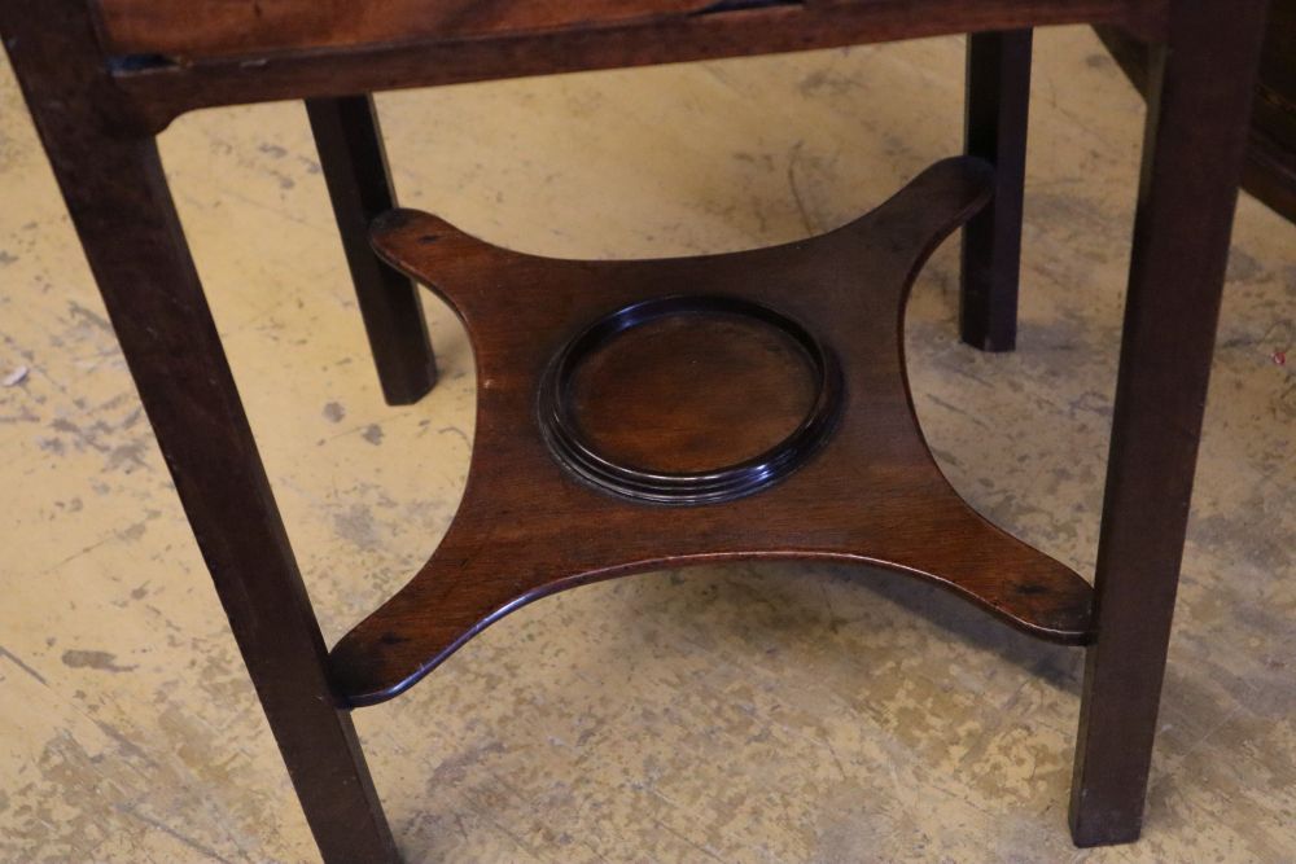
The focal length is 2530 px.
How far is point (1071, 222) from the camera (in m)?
1.357
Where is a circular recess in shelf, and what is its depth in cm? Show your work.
Position in the image: (690, 399)
Edge pixels: (539, 415), (840, 386)
Apparent span = √((840 − 539)² + (415 − 386)²) = 302 px
Physical span ≈ 13.3 cm
Distance from the camera = focal length × physical span ÷ apparent span = 2530 × 13.3 ÷ 302 = 111.4 cm
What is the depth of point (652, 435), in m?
1.095
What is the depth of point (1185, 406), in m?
0.915
